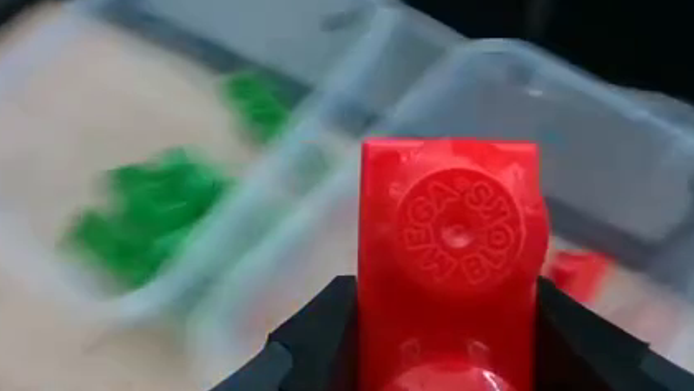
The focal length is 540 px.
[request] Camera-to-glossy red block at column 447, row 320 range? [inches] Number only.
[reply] 3
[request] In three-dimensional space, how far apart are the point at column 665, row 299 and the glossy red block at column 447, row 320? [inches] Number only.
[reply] 15
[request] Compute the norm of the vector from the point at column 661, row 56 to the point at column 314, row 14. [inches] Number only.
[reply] 55
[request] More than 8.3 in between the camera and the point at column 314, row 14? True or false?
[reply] True.
